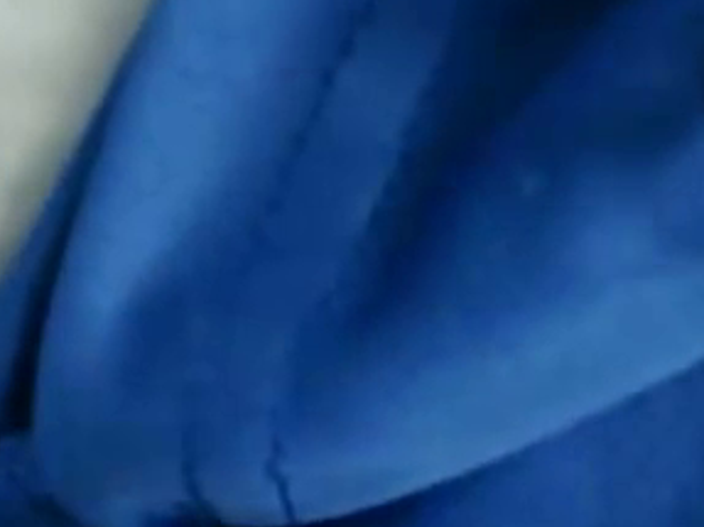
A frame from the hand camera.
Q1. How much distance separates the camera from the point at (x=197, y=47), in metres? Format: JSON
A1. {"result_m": 0.106}

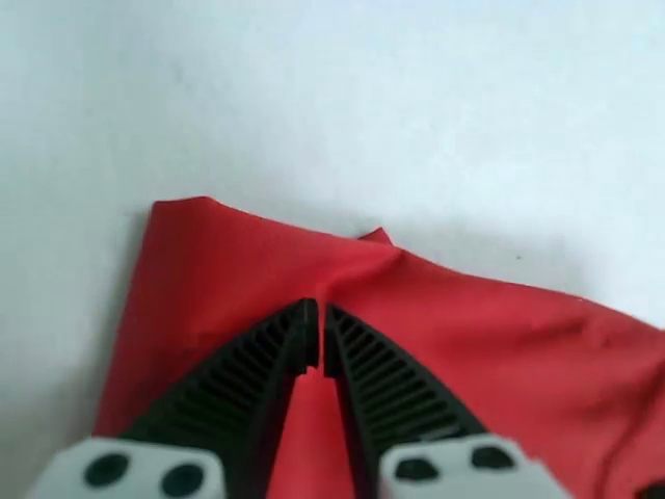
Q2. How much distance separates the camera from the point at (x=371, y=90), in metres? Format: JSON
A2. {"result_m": 0.150}

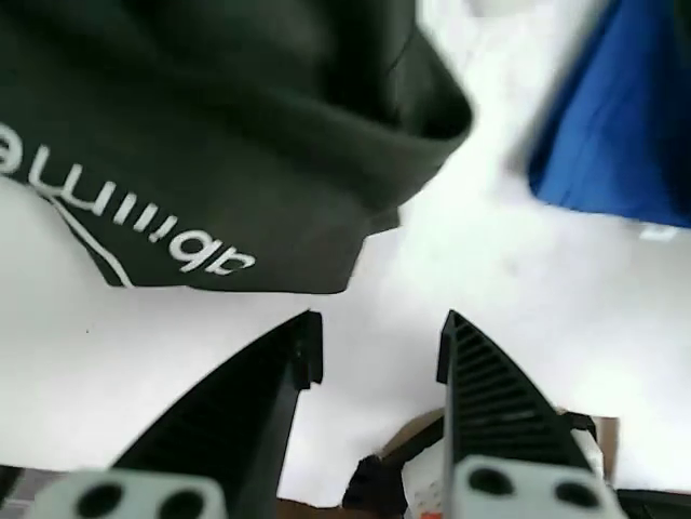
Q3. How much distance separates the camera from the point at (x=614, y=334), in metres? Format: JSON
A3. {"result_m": 0.219}

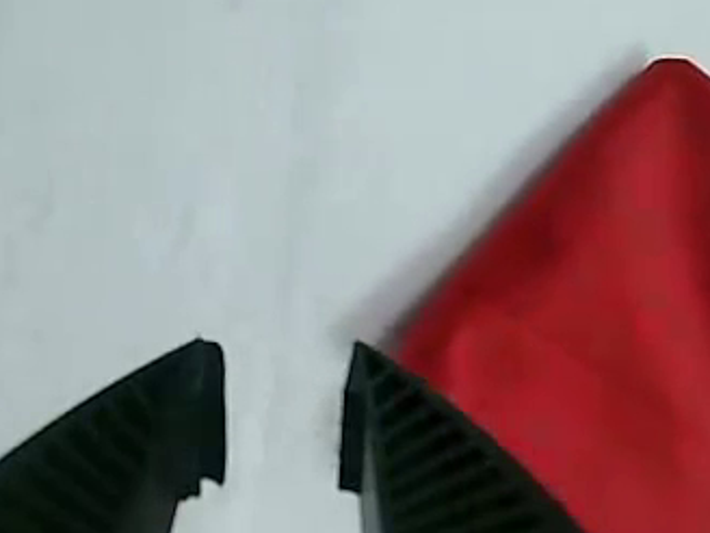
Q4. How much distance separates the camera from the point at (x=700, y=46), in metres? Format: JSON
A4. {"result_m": 0.343}

